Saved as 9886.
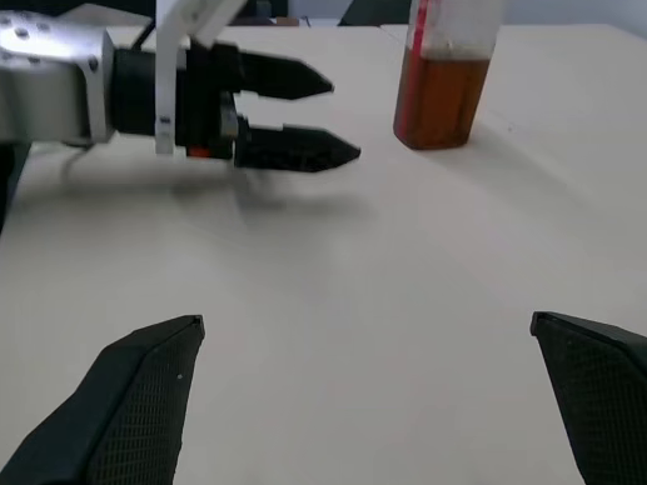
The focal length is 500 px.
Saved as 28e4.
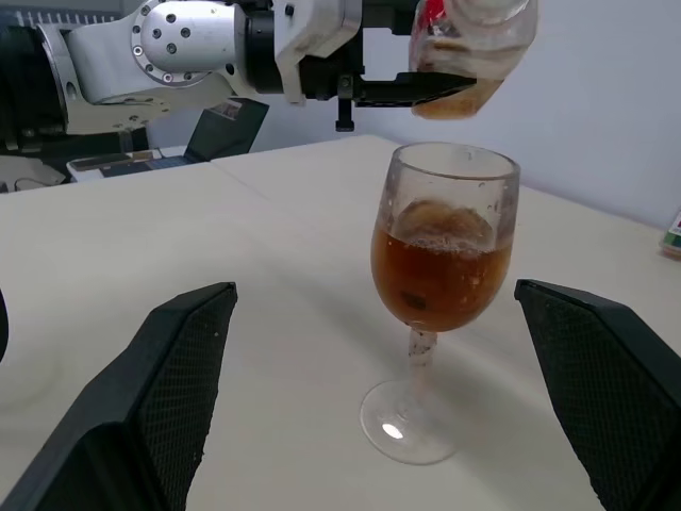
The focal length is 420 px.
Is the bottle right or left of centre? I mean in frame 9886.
right
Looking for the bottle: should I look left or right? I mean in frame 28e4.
right
